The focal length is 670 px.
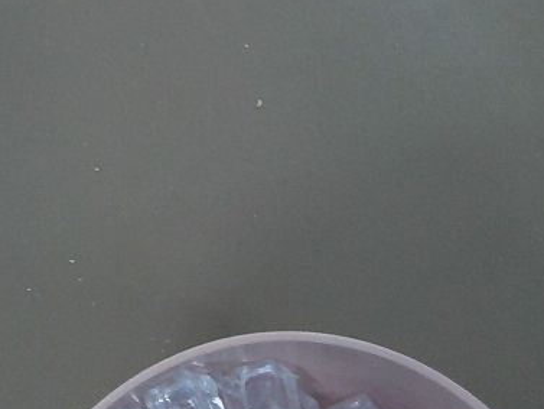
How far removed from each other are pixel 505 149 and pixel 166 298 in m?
0.19

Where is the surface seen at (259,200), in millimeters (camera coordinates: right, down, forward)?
(-7, -2, 345)

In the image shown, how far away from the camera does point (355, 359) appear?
24.1cm

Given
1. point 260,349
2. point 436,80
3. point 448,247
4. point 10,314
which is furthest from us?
point 436,80

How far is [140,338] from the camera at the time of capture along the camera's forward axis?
12.72 inches

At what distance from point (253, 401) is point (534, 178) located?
0.649 feet

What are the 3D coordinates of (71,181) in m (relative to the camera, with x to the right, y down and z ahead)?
(-0.104, -0.012, 0.341)

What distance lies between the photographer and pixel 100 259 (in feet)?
1.09

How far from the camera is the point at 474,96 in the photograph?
36.8 centimetres

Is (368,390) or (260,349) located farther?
(368,390)

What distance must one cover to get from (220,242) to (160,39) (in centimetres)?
11.7

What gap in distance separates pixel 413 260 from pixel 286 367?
116 millimetres

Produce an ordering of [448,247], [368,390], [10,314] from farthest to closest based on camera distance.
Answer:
[448,247]
[10,314]
[368,390]

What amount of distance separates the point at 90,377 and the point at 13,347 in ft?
0.13

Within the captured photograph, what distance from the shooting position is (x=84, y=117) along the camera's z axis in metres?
0.35

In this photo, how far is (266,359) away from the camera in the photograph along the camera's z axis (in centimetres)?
24.2

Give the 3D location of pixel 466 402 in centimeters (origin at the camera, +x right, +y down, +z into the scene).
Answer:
(6.4, 6.6, 22.6)

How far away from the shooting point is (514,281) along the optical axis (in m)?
0.34

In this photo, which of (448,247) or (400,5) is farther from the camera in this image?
(400,5)

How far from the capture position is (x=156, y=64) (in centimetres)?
36.1

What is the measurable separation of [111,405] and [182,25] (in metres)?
0.22

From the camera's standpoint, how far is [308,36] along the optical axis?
1.215 ft

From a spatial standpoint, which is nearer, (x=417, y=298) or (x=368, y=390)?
(x=368, y=390)
